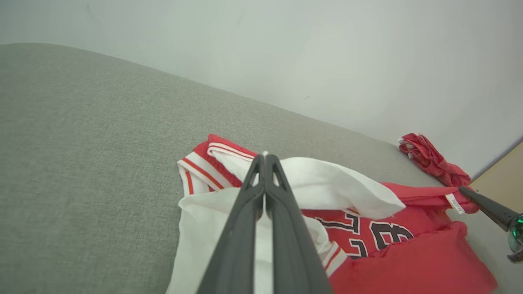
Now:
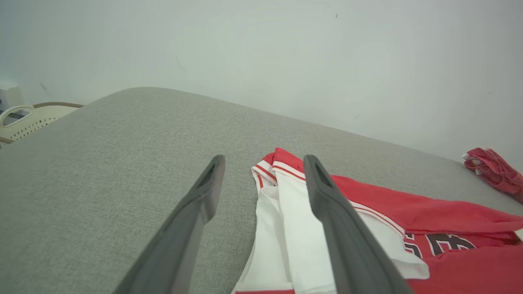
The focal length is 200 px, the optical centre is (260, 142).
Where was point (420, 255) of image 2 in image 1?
[365, 252]
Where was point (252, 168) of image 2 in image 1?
[179, 162]
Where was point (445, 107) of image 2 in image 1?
[385, 92]
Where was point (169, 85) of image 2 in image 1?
[82, 45]
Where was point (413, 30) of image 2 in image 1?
[366, 10]
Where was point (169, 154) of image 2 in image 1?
[51, 144]
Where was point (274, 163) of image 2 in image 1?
[210, 155]
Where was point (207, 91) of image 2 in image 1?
[135, 56]
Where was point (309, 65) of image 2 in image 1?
[259, 36]
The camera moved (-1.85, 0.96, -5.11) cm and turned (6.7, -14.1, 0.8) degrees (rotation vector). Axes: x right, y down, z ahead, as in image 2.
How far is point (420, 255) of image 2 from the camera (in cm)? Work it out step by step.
In image 1: (365, 252)
Lens distortion: too large to triangulate
Estimated depth ≈ 20.1 cm
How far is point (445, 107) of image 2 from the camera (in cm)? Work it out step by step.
In image 1: (385, 92)
Lens distortion: too large to triangulate
Estimated depth ≈ 58.8 cm
